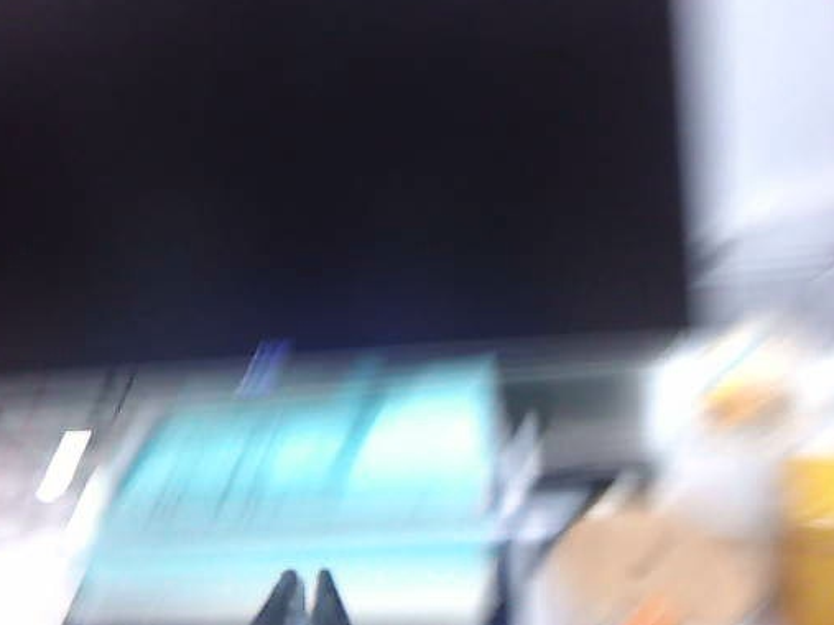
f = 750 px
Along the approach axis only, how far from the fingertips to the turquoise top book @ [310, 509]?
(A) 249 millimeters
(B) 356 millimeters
A

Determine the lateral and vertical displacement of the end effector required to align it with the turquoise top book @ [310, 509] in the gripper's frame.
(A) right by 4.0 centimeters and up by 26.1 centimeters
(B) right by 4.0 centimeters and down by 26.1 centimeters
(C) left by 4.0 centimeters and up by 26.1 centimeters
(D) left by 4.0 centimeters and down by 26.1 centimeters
D

